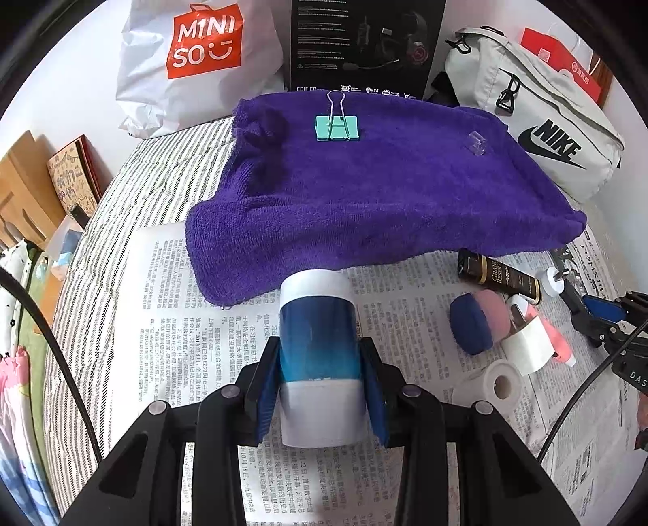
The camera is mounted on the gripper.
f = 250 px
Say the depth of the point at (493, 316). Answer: 118 mm
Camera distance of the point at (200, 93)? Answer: 204 mm
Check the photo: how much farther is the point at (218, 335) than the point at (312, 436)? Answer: 44 mm
